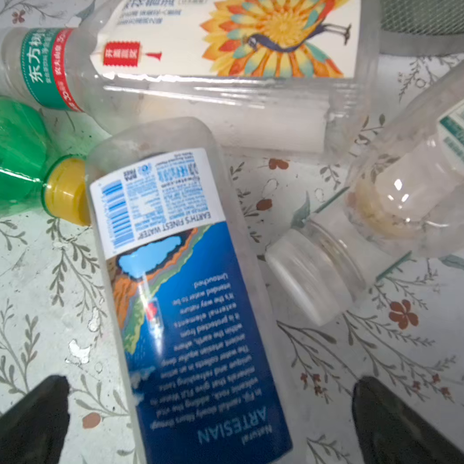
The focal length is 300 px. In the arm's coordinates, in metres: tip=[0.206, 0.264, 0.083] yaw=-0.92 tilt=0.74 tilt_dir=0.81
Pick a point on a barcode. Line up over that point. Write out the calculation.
Barcode: at (114, 191)
Where the gripper would land: (209, 393)
Error right in the picture ~ -0.036 m
Error up in the picture ~ 0.065 m
Picture right, in the arm's axes = (cos(yaw), sin(yaw)) = (cos(-0.92), sin(-0.92)) = (0.606, -0.796)
Picture up, in the arm's axes = (-sin(yaw), cos(yaw)) = (0.796, 0.606)
Move = error right * picture right + error up * picture up = -0.036 * (0.606, -0.796) + 0.065 * (0.796, 0.606) = (0.030, 0.068) m
Goal = tip + move = (0.206, 0.264) + (0.030, 0.068) = (0.236, 0.332) m
Length of the move = sqrt(0.030**2 + 0.068**2) = 0.074 m
Lined up before moving (within 0.02 m)? 0.074 >= 0.02, so no
